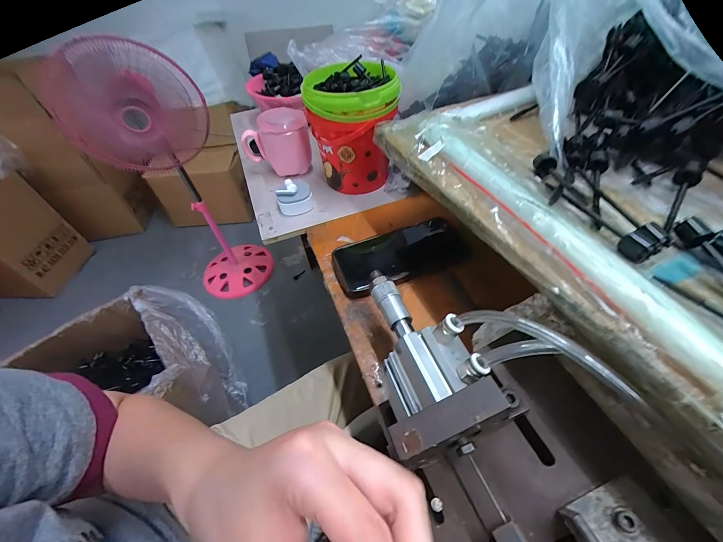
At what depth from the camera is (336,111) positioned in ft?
1.299

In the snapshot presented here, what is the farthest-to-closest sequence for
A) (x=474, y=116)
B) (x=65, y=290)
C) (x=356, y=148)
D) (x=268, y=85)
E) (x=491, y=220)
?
1. (x=65, y=290)
2. (x=268, y=85)
3. (x=356, y=148)
4. (x=474, y=116)
5. (x=491, y=220)

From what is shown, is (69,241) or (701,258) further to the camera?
(69,241)

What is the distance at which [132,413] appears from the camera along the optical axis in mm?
264

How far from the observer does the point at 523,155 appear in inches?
11.15

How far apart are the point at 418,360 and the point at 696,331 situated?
14.0 cm

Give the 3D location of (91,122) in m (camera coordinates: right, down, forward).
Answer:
(-0.731, -0.401, 0.823)

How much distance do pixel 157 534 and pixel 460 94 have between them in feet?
1.963

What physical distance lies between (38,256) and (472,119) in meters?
1.853

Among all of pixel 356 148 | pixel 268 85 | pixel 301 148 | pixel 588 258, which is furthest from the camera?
pixel 268 85

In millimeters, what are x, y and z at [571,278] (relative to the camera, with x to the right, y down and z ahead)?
(127, 4, 184)

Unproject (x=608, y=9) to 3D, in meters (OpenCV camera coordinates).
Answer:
(0.220, -0.233, 0.271)

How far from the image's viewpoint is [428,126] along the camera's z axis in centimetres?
30.8

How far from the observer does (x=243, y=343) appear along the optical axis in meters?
1.155

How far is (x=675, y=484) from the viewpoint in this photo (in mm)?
190

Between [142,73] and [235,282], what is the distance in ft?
2.546

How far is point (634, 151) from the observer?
255 millimetres

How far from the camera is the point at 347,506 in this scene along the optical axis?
0.381 ft

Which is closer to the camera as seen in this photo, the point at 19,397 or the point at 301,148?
the point at 19,397

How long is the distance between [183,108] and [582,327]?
3.594 feet

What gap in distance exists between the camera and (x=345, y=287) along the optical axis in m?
0.371

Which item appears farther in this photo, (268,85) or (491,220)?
(268,85)

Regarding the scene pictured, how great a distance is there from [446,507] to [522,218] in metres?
0.208
